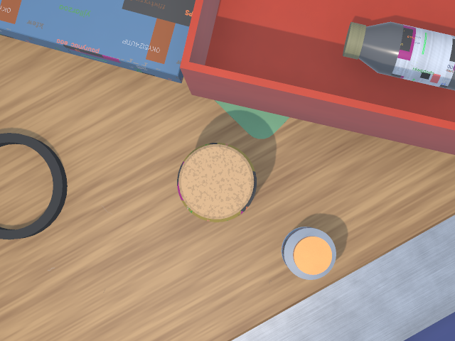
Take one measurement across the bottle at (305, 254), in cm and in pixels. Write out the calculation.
True size ≈ 4.1 cm
Edges: (290, 270), (326, 234)
Size in pixels = √((326 − 290)² + (270 − 234)²) = 51 px
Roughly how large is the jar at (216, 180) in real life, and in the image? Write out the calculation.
True size ≈ 5.9 cm
Edges: (216, 143), (216, 222)
Size in pixels = 222 − 143 = 79 px
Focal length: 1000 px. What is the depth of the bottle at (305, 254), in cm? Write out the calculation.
Depth = focal length × true size / size in pixels = 1000 × 4.1 / 51 = 80.4 cm
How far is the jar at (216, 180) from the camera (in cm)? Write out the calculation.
Depth = focal length × true size / size in pixels = 1000 × 5.9 / 79 = 74.7 cm
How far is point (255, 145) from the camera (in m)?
0.881
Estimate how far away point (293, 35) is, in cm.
88.1
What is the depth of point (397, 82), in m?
0.878
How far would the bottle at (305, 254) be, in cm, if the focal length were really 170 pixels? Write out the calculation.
Depth = focal length × true size / size in pixels = 170 × 4.1 / 51 = 13.7 cm
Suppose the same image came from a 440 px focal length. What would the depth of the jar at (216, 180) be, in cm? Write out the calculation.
Depth = focal length × true size / size in pixels = 440 × 5.9 / 79 = 32.9 cm
